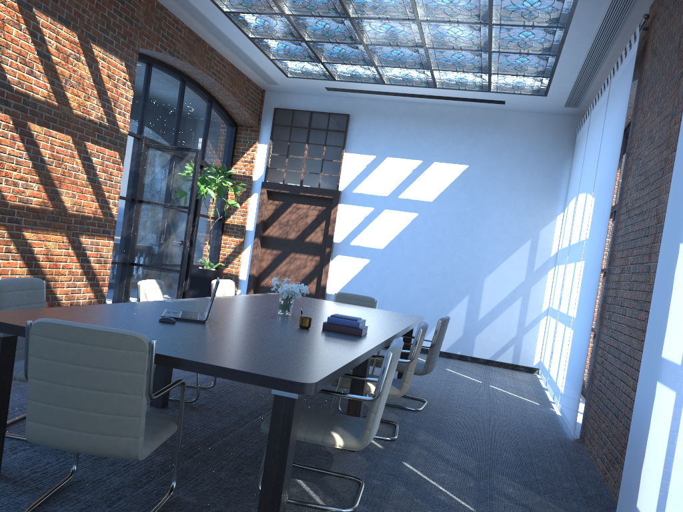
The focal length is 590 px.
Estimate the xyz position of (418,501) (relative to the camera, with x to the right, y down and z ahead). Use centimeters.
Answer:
(45, 130, 346)

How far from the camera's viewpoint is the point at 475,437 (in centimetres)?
502

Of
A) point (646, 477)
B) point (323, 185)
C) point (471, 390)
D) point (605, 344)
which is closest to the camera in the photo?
point (646, 477)

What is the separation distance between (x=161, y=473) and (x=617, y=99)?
535 centimetres

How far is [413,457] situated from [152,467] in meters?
1.83

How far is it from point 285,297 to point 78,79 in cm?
315

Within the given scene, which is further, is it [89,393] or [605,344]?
[605,344]

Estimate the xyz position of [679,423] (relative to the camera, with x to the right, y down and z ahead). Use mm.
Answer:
(1588, 673, 2773)

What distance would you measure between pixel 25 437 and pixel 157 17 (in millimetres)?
5311

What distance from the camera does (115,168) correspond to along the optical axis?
259 inches

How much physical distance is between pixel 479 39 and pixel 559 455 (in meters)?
4.56

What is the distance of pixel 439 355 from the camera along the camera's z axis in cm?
947

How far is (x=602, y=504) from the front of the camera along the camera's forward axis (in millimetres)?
3864

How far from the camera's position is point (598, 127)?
6814 mm

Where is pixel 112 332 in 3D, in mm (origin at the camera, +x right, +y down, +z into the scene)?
(-936, 216, 2414)

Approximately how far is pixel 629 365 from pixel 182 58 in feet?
20.8

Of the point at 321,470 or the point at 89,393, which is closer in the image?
the point at 89,393

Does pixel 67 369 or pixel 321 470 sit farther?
pixel 321 470

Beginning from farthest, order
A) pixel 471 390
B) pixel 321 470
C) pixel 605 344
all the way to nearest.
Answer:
pixel 471 390, pixel 605 344, pixel 321 470

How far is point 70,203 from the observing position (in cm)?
597

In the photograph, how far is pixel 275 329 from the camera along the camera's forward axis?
3.93 m

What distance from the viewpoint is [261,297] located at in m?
6.19

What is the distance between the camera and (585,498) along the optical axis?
12.9 ft
